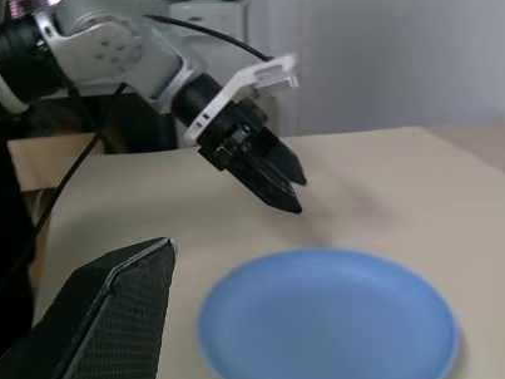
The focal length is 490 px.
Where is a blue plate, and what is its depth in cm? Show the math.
Position in the image: (328, 336)
Edge pixels: (197, 336), (459, 336)
Apparent span = 459 - 197 = 262 px
Actual span ≈ 18.1 cm
Distance = focal length × actual span / apparent span = 490 × 18.1 / 262 = 33.9 cm
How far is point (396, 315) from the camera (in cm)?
38.1
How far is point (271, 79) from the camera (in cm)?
39.3
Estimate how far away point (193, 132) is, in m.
0.414
